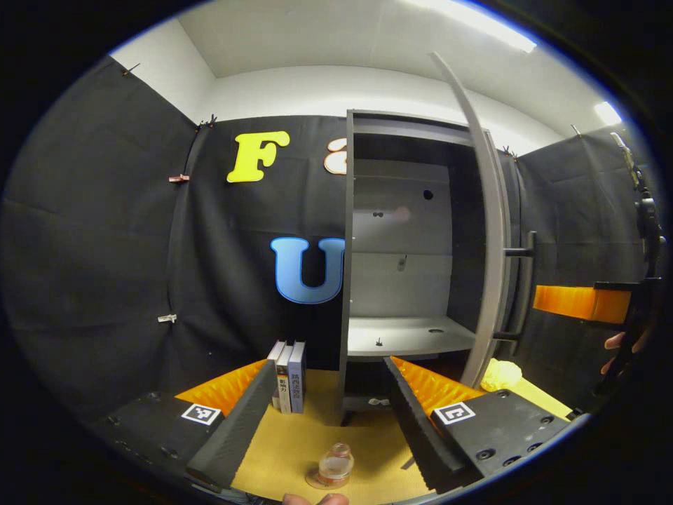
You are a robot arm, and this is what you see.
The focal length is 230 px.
Query: Using depth, how far is the spot at pixel (513, 221) from the spot at pixel (460, 335)?
Result: about 83.6 cm
Query: Please tell me the depth of the spot at pixel (233, 260) as seen from the camera.
Result: about 86.9 cm
Query: what depth is the spot at pixel (194, 402) at
Result: about 7.0 cm
Query: Which is farther out, the spot at pixel (509, 229) or the spot at pixel (139, 304)?
Result: the spot at pixel (139, 304)
Query: The spot at pixel (513, 221) — depth?
Result: about 89.8 cm
Query: Find the depth of the spot at pixel (256, 266).
Result: about 87.4 cm
